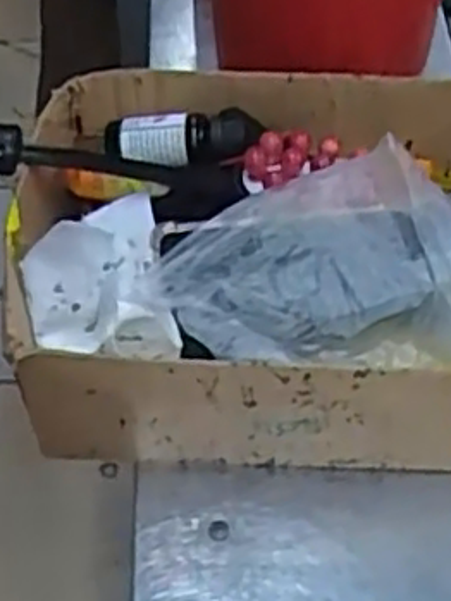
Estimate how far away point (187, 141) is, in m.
0.58
